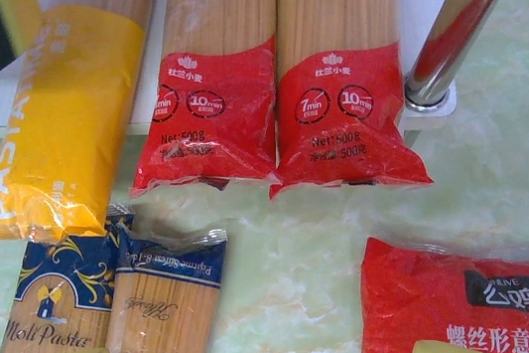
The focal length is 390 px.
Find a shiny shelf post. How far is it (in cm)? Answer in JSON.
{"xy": [456, 32], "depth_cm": 17.8}
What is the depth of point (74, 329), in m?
0.261
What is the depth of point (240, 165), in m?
0.202
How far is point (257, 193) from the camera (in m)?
0.305
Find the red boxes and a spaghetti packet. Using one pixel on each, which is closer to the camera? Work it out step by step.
Red boxes: at (336, 91), depth ~ 19.8 cm
Spaghetti packet: at (164, 320), depth ~ 25.3 cm
Compare the depths: 19.8 < 25.3
Answer: red boxes
